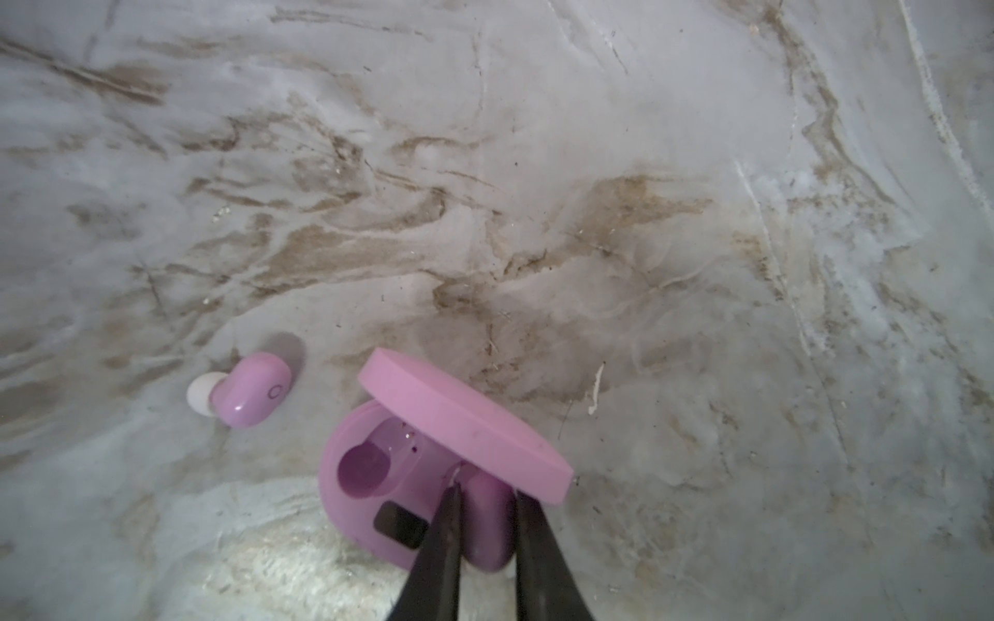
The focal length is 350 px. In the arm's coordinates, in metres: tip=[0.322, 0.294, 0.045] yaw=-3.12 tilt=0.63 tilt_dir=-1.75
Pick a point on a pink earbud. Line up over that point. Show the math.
Pink earbud: at (487, 531)
Spot straight below the gripper: (484, 506)
Offset right in the picture: about 0.000 m
Offset up in the picture: about -0.003 m
Picture right, in the arm's axes = (cos(yaw), sin(yaw)) = (cos(-3.12), sin(-3.12)) = (-1.000, -0.022)
Picture up, in the arm's axes = (-sin(yaw), cos(yaw)) = (0.022, -1.000)
Move = offset right * picture right + offset up * picture up = 0.000 * (-1.000, -0.022) + (-0.003) * (0.022, -1.000) = (0.000, 0.003) m
New position = tip + move = (0.322, 0.294) + (0.000, 0.003) = (0.322, 0.297) m
Distance to move = sqrt(0.000^2 + 0.003^2) = 0.003 m
Lined up to begin with (within 0.02 m)? 0.003 < 0.02, so yes
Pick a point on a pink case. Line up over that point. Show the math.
Pink case: at (332, 500)
Spot straight below the gripper: (484, 506)
Offset right in the picture: about -0.042 m
Offset up in the picture: about 0.000 m
Picture right, in the arm's axes = (cos(yaw), sin(yaw)) = (cos(-3.12), sin(-3.12)) = (-1.000, -0.022)
Picture up, in the arm's axes = (-sin(yaw), cos(yaw)) = (0.022, -1.000)
Move = offset right * picture right + offset up * picture up = -0.042 * (-1.000, -0.022) + 0.000 * (0.022, -1.000) = (0.042, 0.001) m
New position = tip + move = (0.322, 0.294) + (0.042, 0.001) = (0.364, 0.295) m
Distance to move = sqrt(0.042^2 + 0.001^2) = 0.042 m
Lined up to begin with (within 0.02 m)? 0.042 >= 0.02, so no
